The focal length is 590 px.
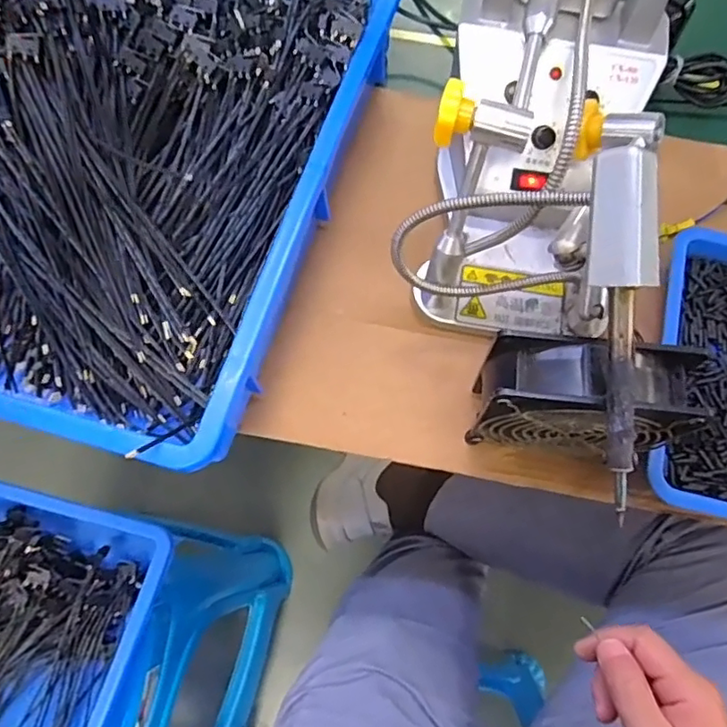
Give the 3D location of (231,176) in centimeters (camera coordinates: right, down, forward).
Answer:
(-9.7, -14.4, 45.4)

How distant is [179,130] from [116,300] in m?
0.15

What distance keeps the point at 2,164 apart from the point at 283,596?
85.1cm

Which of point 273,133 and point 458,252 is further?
point 273,133

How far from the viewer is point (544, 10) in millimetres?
363

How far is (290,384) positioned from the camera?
44.3 centimetres

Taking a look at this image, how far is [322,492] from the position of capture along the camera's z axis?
0.77 metres

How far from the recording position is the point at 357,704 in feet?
1.76

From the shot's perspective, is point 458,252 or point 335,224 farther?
point 335,224

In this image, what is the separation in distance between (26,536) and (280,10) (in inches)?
21.36

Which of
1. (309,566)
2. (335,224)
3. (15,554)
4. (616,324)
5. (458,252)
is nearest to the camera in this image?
(616,324)

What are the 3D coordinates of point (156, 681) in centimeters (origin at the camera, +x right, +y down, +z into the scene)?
(-21.6, 33.9, 67.3)

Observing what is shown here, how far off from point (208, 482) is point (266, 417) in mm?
781

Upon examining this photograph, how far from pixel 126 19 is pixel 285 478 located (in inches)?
32.23

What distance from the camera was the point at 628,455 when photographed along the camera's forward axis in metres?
0.29

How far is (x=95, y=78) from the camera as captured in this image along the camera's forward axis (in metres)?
0.44

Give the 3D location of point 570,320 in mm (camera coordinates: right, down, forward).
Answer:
(155, -33, 426)

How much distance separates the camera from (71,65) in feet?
1.44

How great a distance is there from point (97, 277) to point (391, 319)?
20.8 centimetres

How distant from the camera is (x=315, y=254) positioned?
0.48 meters

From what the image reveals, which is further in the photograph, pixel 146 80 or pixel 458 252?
pixel 146 80

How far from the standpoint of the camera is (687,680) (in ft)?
1.16

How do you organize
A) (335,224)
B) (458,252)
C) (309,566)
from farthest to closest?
(309,566) → (335,224) → (458,252)
